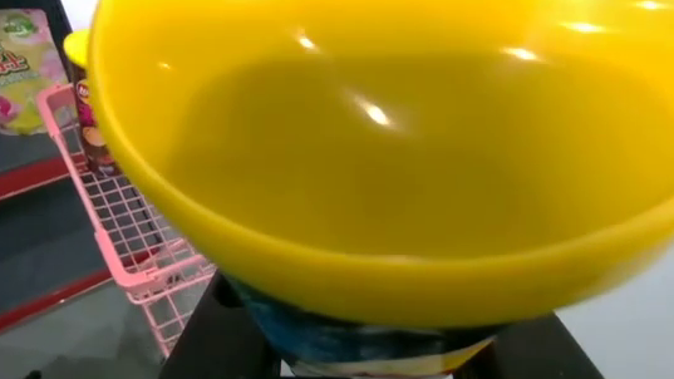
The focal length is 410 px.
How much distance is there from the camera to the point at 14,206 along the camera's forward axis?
3.247 feet

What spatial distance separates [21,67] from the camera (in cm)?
62.8

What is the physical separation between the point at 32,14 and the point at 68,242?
592 millimetres

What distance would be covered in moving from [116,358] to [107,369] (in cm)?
3.1

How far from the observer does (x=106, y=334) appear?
1026 mm

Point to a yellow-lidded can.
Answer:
[401,162]

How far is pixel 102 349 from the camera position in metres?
1.009

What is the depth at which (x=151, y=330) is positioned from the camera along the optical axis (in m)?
1.047

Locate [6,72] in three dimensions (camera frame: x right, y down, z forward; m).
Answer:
(-0.516, -0.183, 0.624)

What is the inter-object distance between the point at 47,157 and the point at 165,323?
0.540 metres

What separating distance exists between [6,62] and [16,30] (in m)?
0.053

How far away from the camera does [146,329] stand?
41.47 inches

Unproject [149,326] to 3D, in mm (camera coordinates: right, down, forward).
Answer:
(-493, 362, 1049)

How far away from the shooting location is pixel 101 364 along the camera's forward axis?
99.5 centimetres

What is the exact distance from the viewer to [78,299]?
3.380 ft

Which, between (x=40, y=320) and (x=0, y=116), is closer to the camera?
(x=0, y=116)
